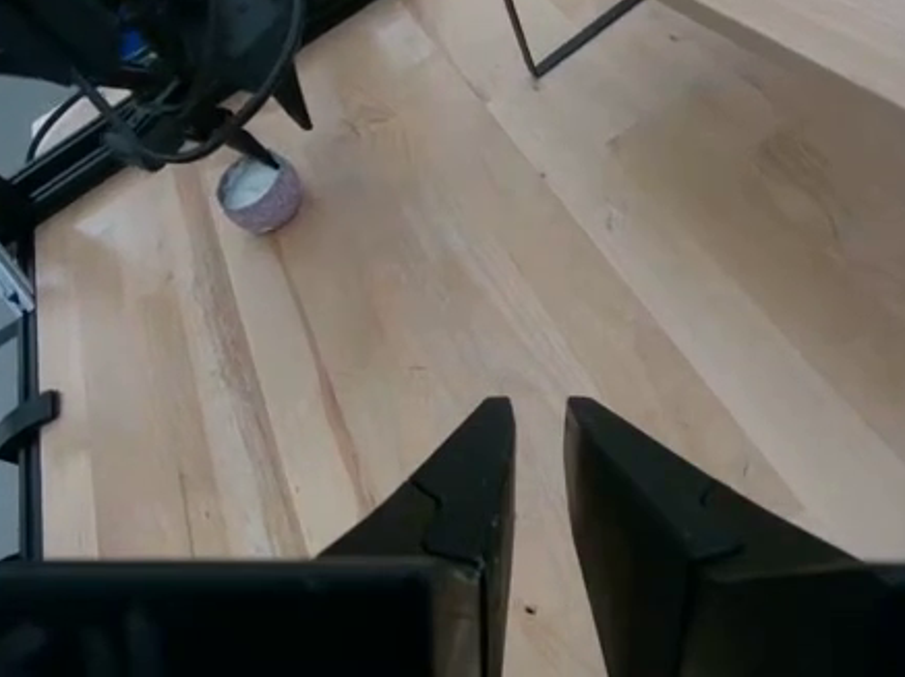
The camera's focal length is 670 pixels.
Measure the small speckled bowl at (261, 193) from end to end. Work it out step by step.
Actual span ≈ 6.6 cm
Edges: (231, 163), (289, 220)
Apparent span = sqrt((289 - 231)^2 + (220 - 163)^2) = 81 px
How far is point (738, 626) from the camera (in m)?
0.050
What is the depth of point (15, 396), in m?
0.546
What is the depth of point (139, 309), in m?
0.535
